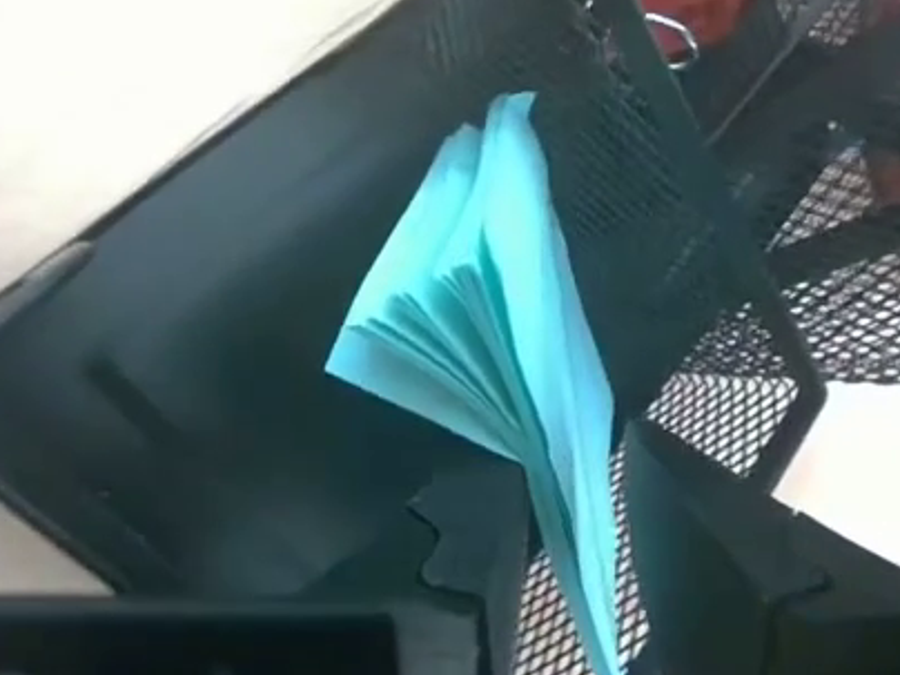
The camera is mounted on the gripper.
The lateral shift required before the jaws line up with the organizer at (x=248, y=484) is 5 cm left.
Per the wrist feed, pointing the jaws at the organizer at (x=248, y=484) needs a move down.
